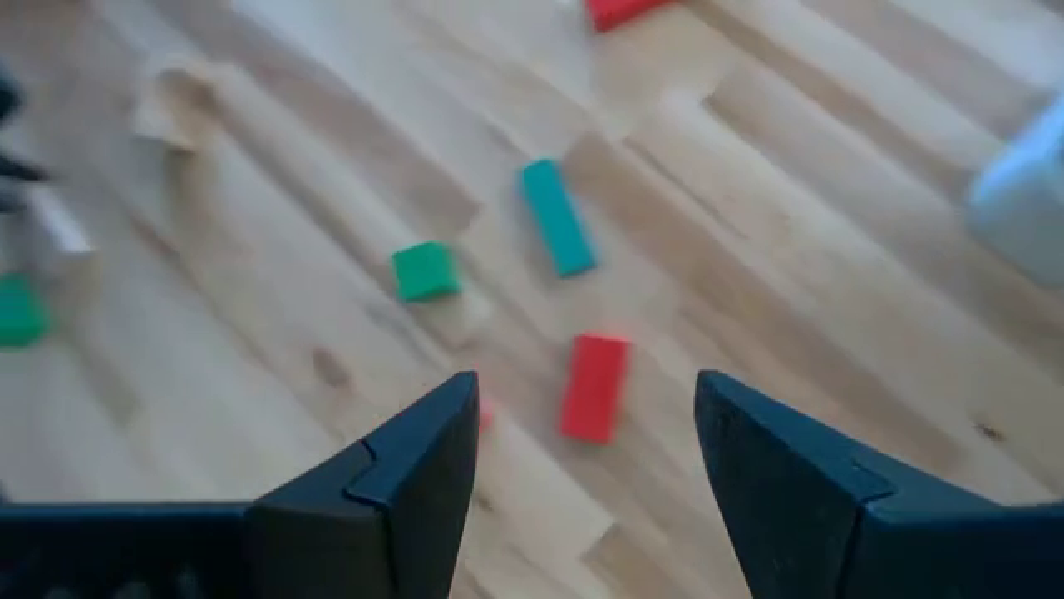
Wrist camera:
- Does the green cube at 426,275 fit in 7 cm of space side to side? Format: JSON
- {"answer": true}
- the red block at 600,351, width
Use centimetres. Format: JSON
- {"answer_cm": 3.2}
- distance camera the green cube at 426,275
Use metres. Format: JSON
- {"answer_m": 0.330}
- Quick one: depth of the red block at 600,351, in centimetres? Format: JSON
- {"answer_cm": 32.5}
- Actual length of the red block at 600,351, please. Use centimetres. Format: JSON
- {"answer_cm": 6.3}
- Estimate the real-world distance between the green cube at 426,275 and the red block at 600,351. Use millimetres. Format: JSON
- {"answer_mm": 116}
